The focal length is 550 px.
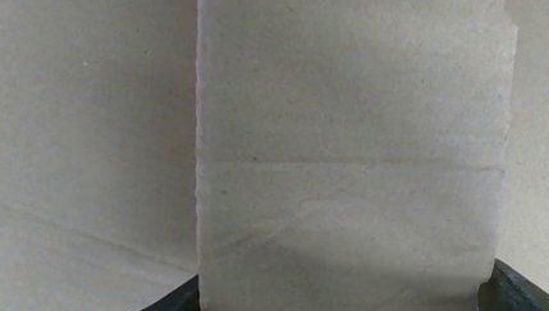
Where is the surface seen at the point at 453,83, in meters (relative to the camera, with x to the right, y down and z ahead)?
(0.037, -0.015, 0.112)

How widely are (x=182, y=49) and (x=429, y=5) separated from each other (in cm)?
7.7

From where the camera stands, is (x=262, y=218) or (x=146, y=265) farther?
(x=146, y=265)

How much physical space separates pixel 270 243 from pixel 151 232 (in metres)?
0.068

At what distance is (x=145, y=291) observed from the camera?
0.575ft

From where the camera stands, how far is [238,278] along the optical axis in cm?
11.5

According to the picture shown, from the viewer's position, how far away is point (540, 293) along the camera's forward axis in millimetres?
106

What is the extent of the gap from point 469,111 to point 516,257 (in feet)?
0.267

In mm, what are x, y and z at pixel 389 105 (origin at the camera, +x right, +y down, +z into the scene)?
(24, -10, 112)

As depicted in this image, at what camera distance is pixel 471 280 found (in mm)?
116

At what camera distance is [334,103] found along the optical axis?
0.366 ft

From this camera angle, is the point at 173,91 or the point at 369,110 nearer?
the point at 369,110

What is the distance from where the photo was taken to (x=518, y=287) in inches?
4.40

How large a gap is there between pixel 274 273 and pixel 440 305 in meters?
0.037

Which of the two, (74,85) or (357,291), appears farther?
(74,85)

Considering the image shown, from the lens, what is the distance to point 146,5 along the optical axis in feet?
0.527

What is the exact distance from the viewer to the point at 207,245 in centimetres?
11.5

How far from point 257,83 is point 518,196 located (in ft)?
0.335

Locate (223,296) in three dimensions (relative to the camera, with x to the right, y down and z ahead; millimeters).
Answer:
(-10, 29, 115)

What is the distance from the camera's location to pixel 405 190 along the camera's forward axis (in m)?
0.114

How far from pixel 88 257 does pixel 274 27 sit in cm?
10.2
